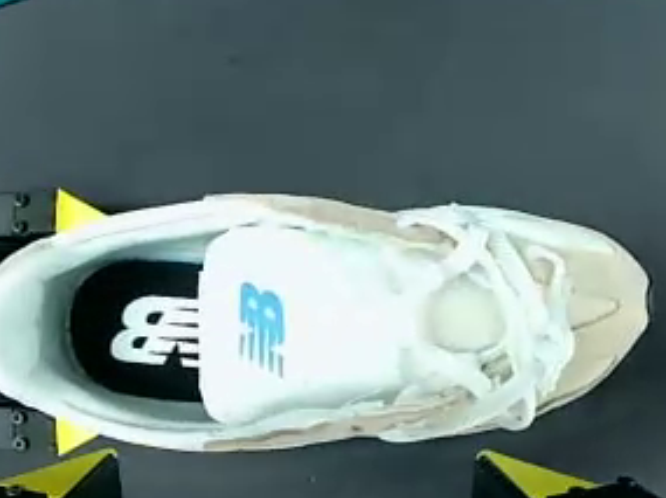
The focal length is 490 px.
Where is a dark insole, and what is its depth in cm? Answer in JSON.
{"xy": [134, 314], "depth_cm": 20.2}
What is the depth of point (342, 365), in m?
0.147
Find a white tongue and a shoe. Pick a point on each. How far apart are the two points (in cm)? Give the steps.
White tongue: at (309, 314), depth ≈ 14.6 cm
Shoe: at (216, 323), depth ≈ 14.1 cm
Difference across the image ≈ 2.7 cm
Depth difference = 14.6 - 14.1 = 0.5 cm
Distance = sqrt(difference across the image^2 + depth difference^2) = sqrt(2.7^2 + 0.5^2) = 2.7 cm
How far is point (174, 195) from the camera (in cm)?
24.6
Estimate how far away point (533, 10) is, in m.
0.244
